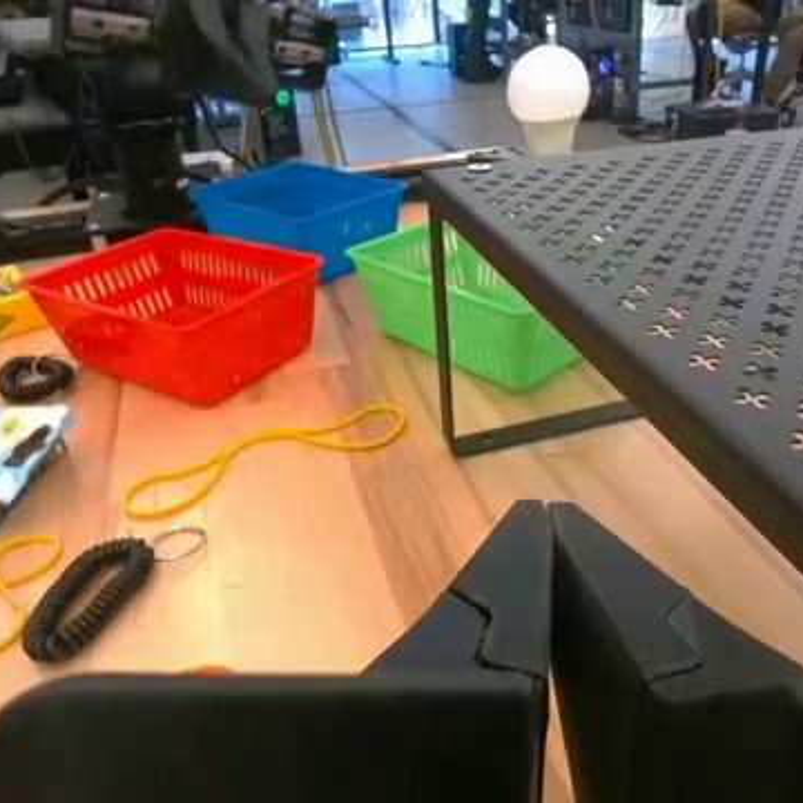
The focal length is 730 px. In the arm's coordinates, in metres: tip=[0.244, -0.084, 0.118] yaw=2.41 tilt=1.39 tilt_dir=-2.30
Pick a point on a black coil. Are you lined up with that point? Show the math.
Black coil: pixel (54, 639)
Going straight down, the gripper lands at: (556, 528)
Offset right in the image ≈ -0.173 m
Offset up in the image ≈ 0.096 m (measured in the arm's xy plane; from this camera angle, the point appears below the landing spot)
Image right, in the arm's axes = (cos(yaw), sin(yaw)) = (cos(2.41), sin(2.41)) = (-0.744, 0.668)
Image up, in the arm's axes = (-sin(yaw), cos(yaw)) = (-0.668, -0.744)
Move = offset right × image right + offset up × image up = -0.173 × (-0.744, 0.668) + 0.096 × (-0.668, -0.744) = (0.065, -0.187) m
Target = tip + move = (0.244, -0.084) + (0.065, -0.187) = (0.309, -0.271) m
Length of the move = √(0.065² + (-0.187)²) = 0.198 m
Lined up (within 0.02 m)? 0.198 ≥ 0.02, so no
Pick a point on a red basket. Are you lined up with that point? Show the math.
Red basket: pixel (143, 331)
Going straight down, the gripper lands at: (556, 528)
Offset right in the image ≈ -0.198 m
Offset up in the image ≈ 0.268 m
Image right, in the arm's axes = (cos(yaw), sin(yaw)) = (cos(2.41), sin(2.41)) = (-0.744, 0.668)
Image up, in the arm's axes = (-sin(yaw), cos(yaw)) = (-0.668, -0.744)
Move = offset right × image right + offset up × image up = -0.198 × (-0.744, 0.668) + 0.268 × (-0.668, -0.744) = (-0.032, -0.332) m
Target = tip + move = (0.244, -0.084) + (-0.032, -0.332) = (0.212, -0.416) m
Length of the move = √((-0.032)² + (-0.332)²) = 0.334 m
Lined up (within 0.02 m)? 0.334 ≥ 0.02, so no
